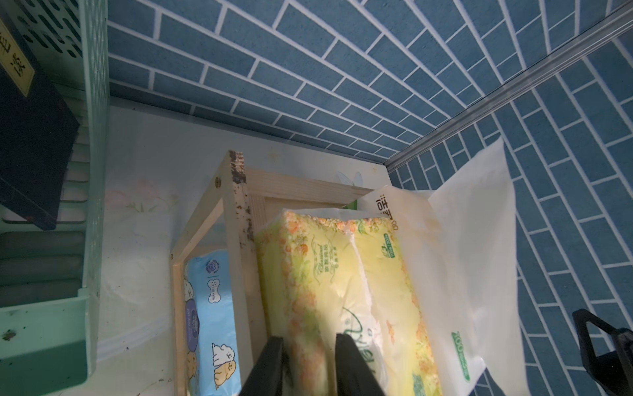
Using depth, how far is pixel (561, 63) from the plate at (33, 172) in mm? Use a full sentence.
This photo doesn't show any plate.
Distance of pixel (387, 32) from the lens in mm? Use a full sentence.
Pixel (387, 32) is at a depth of 340 mm.
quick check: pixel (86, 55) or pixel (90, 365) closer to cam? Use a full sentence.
When pixel (86, 55) and pixel (90, 365) are compared by distance to the camera, the closer is pixel (86, 55).
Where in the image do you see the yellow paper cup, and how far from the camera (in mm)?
No yellow paper cup in view, so I can't say.
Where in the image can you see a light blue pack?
(209, 309)
